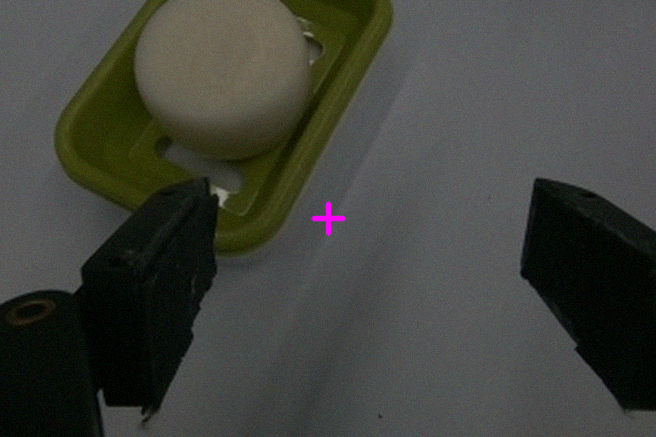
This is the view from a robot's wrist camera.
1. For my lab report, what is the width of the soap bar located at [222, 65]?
Approximately 6.7 cm
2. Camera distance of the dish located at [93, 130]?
Approximately 17.8 cm
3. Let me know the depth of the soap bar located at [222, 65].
Approximately 16.4 cm
